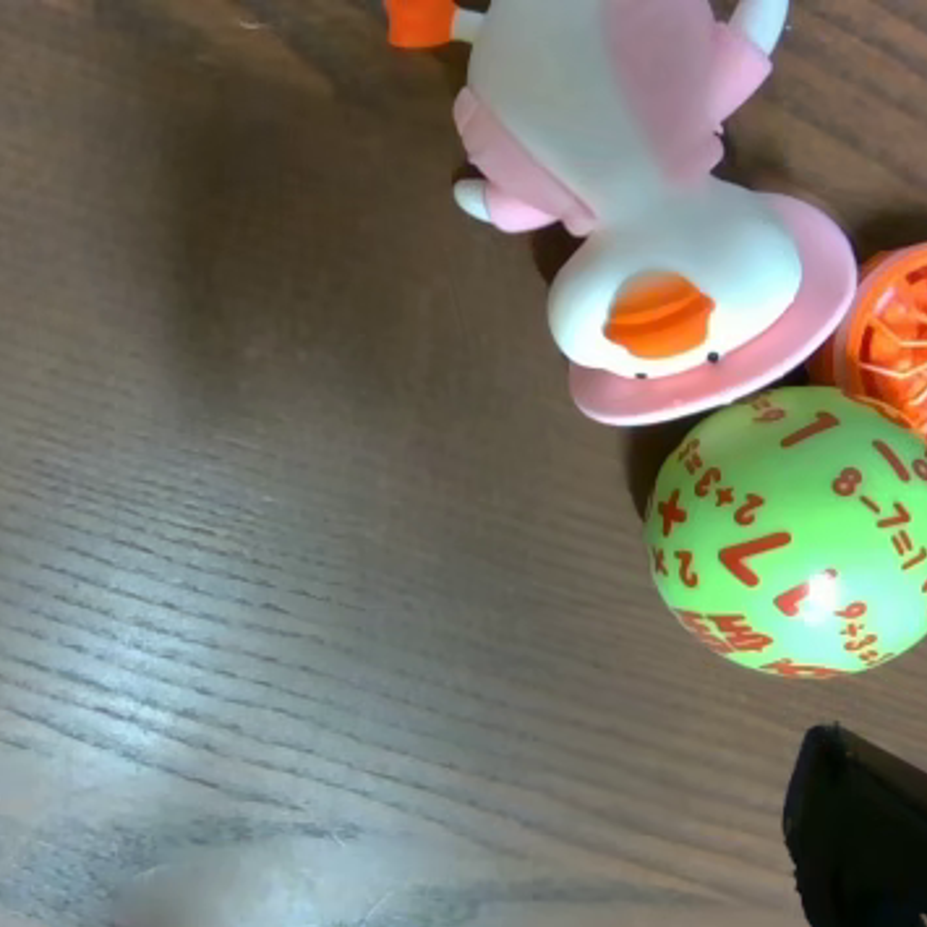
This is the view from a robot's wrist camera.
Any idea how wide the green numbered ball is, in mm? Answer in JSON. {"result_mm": 61}
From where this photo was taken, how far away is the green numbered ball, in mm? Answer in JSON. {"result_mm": 166}
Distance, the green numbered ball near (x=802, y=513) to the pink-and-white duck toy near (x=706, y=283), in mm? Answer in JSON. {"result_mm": 49}
